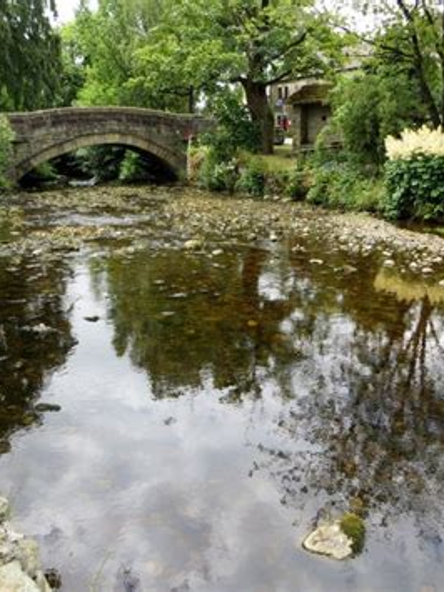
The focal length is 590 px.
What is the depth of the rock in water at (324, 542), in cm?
310.7
